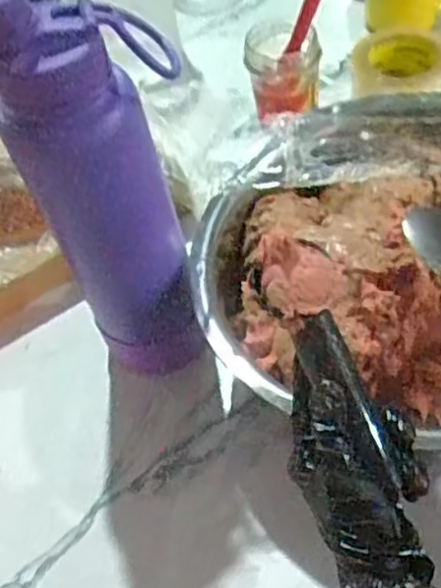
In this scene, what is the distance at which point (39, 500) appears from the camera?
0.534m

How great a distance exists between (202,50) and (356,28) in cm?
20.0

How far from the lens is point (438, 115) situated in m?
0.600

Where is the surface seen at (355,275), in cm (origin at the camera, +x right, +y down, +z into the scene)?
(9.6, -1.2, 48.4)

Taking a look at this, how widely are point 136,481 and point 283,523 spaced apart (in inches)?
4.94

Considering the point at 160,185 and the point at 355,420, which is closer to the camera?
the point at 355,420

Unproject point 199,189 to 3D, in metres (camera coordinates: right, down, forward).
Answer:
(-0.019, -0.098, 0.688)

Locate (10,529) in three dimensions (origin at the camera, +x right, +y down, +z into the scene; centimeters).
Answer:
(-16.2, 18.2, 52.0)

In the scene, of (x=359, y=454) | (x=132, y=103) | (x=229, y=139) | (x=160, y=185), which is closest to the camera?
(x=359, y=454)

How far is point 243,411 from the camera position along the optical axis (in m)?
0.532

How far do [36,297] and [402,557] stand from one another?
447 mm

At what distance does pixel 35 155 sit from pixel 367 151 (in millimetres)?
270

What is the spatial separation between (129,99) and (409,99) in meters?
0.280

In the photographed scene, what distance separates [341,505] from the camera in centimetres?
33.9

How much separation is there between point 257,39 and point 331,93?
9.9cm

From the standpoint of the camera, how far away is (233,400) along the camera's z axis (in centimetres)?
53.4

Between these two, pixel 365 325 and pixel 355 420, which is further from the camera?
pixel 365 325

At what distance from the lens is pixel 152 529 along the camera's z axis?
49.8 centimetres

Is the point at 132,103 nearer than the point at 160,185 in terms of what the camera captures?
Yes

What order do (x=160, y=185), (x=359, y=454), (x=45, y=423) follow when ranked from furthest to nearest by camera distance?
(x=45, y=423) > (x=160, y=185) > (x=359, y=454)

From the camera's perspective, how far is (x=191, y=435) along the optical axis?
541 millimetres

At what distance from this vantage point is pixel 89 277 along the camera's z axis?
52.8cm

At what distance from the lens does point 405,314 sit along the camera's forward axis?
0.487 m
